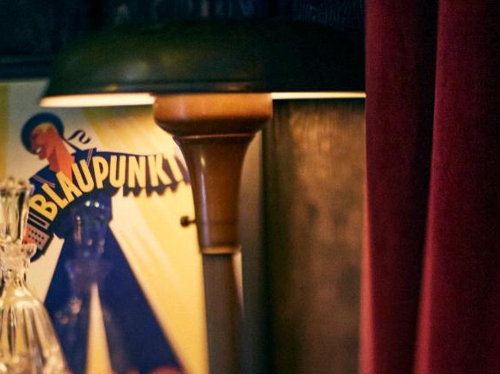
Q1. How far into the scene is the decanter stopper, counting from the camera in centimeters? Round it. Spell it out.
A1. one hundred fifty-four centimetres

Q2. the depth at the table lamp in centimeters? Round it. Spell it out.
A2. one hundred forty-eight centimetres

Q3. In three-dimensional space, how far apart are the decanter stopper at <10, 209> and the turned wood lamp base at <216, 212> in centimeters? Round it. Spell it out.
A3. twenty centimetres

